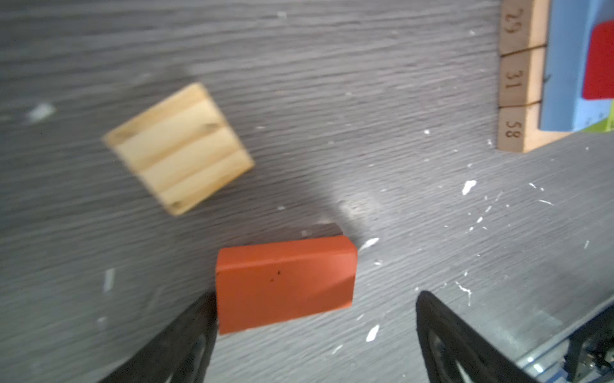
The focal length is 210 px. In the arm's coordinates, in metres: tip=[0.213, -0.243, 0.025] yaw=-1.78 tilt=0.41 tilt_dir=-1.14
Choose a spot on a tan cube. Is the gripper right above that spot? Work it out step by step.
Tan cube: pixel (179, 147)
Spot straight below the gripper: (311, 303)
Gap right in the picture: about -0.043 m
Gap up in the picture: about 0.066 m
Picture right, in the arm's axes = (cos(yaw), sin(yaw)) = (cos(-1.78), sin(-1.78)) = (-0.208, -0.978)
Picture up, in the arm's axes = (-sin(yaw), cos(yaw)) = (0.978, -0.208)
Move = gap right * picture right + gap up * picture up = -0.043 * (-0.208, -0.978) + 0.066 * (0.978, -0.208) = (0.073, 0.028) m
New position = tip + move = (0.213, -0.243) + (0.073, 0.028) = (0.286, -0.215) m
Length of the move = sqrt(0.073^2 + 0.028^2) = 0.078 m
Lined up (within 0.02 m)? 0.078 >= 0.02, so no
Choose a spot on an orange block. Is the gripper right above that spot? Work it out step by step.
Orange block: pixel (284, 281)
Spot straight below the gripper: (311, 303)
Gap right in the picture: about -0.011 m
Gap up in the picture: about 0.013 m
Picture right, in the arm's axes = (cos(yaw), sin(yaw)) = (cos(-1.78), sin(-1.78)) = (-0.208, -0.978)
Picture up, in the arm's axes = (-sin(yaw), cos(yaw)) = (0.978, -0.208)
Move = gap right * picture right + gap up * picture up = -0.011 * (-0.208, -0.978) + 0.013 * (0.978, -0.208) = (0.015, 0.008) m
New position = tip + move = (0.213, -0.243) + (0.015, 0.008) = (0.228, -0.235) m
Length of the move = sqrt(0.015^2 + 0.008^2) = 0.017 m
Lined up (within 0.02 m)? 0.017 < 0.02, so yes
